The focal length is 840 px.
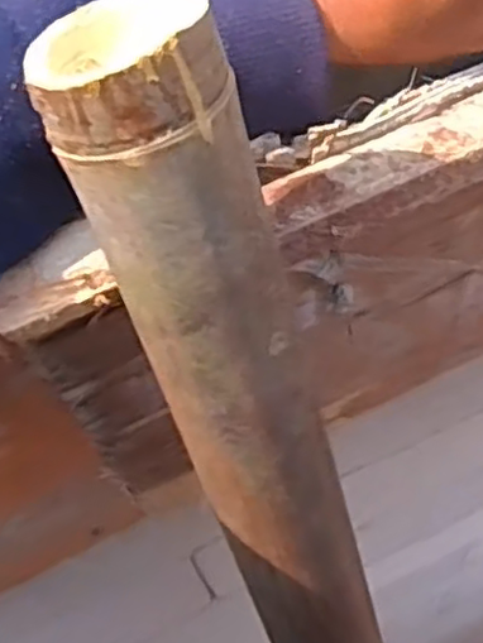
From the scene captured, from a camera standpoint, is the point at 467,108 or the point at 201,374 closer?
the point at 201,374

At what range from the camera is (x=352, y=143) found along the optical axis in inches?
12.49

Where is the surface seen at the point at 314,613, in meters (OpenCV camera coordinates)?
(0.032, 0.127, 0.379)

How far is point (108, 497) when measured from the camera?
513 millimetres

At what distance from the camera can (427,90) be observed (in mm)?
321

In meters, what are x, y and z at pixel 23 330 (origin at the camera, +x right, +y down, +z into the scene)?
(-0.077, 0.003, 0.306)

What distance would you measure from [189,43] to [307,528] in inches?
8.33

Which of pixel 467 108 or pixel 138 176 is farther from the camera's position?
pixel 467 108

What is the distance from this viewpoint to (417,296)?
45.8 cm

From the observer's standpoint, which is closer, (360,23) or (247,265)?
(247,265)

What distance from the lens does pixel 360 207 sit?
307 millimetres

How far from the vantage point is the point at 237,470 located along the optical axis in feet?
1.02

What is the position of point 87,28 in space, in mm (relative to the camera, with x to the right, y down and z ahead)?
(-44, -83, 234)

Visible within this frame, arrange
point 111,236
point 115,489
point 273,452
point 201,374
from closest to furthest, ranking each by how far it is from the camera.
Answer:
point 111,236 → point 201,374 → point 273,452 → point 115,489

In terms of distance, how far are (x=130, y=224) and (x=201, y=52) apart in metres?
0.05

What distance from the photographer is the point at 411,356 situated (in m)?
0.52

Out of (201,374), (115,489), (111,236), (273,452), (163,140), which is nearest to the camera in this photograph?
(163,140)

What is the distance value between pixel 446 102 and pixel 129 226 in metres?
0.15

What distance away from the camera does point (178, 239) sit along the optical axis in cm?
23.9

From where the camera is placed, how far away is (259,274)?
0.26 m

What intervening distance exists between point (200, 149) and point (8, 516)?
12.68 inches
